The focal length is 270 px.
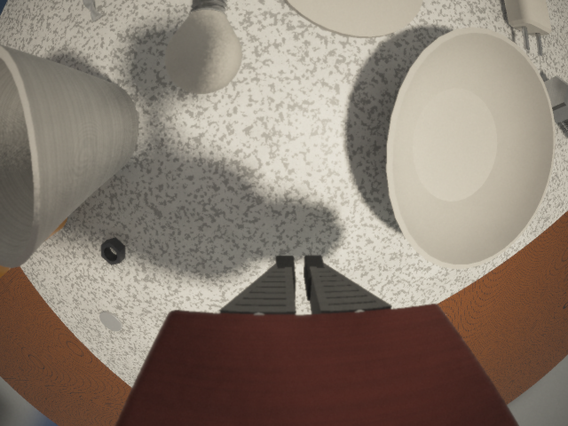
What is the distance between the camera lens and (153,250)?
0.525ft

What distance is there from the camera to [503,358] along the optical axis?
1.429 meters

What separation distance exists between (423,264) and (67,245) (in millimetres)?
271

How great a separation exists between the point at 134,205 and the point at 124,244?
0.104ft

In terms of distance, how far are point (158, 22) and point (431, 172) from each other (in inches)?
7.20

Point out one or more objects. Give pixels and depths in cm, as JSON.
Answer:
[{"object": "cup", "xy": [62, 144], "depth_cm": 6.0}, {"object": "plug", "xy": [517, 26], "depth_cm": 10.1}, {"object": "bulb", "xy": [204, 50], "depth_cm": 8.9}, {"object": "nut", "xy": [110, 254], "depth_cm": 15.7}, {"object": "coin", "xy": [110, 321], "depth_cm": 18.2}, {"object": "bowl", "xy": [469, 148], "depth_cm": 13.9}]

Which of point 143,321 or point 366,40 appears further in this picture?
point 143,321

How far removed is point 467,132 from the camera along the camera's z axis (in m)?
0.135

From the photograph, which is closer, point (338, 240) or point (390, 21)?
point (390, 21)

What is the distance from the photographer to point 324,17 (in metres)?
0.111

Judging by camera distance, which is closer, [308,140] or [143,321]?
[308,140]

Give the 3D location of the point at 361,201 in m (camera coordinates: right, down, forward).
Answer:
(0.046, -0.007, 0.154)

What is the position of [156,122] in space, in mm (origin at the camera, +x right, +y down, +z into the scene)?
(-71, -50, 131)

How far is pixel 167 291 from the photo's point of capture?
0.173 metres

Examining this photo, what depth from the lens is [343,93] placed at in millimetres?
130

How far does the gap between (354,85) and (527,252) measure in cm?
159.3

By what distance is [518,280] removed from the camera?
1083mm

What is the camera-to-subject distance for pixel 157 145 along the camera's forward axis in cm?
13.5
